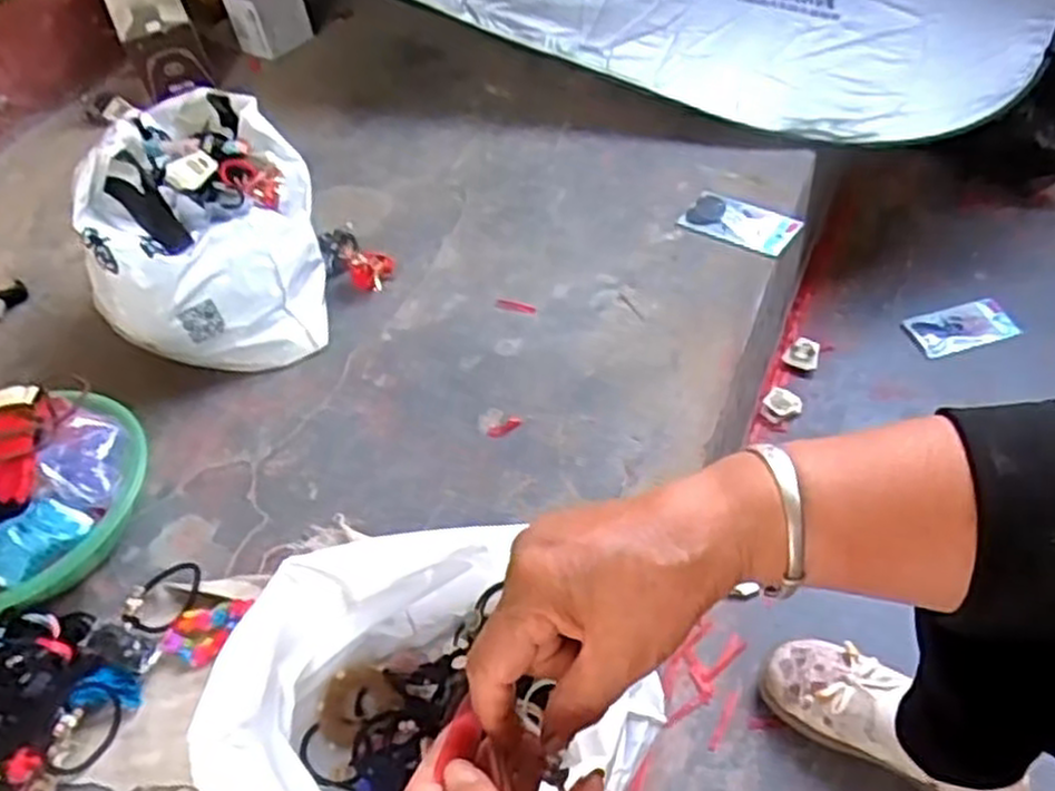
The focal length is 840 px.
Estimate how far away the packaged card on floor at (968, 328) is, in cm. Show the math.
Edge pixels: (913, 341), (1008, 315)
True size ≈ 13.4 cm
Apparent size = √((1008 − 913)² + (341 − 315)²) = 98 px
Depth = focal length × true size / apparent size = 840 × 13.4 / 98 = 114.9 cm
